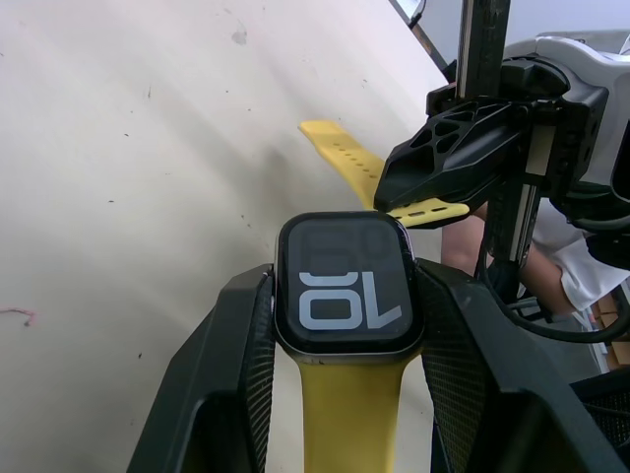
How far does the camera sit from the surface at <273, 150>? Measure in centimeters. 19.9 centimeters
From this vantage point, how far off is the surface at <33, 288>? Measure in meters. 0.107 meters
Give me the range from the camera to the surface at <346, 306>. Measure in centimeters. 8.6 centimeters
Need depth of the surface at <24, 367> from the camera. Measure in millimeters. 99 millimeters
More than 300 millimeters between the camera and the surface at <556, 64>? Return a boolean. false
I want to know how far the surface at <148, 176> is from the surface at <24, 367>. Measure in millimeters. 73 millimeters
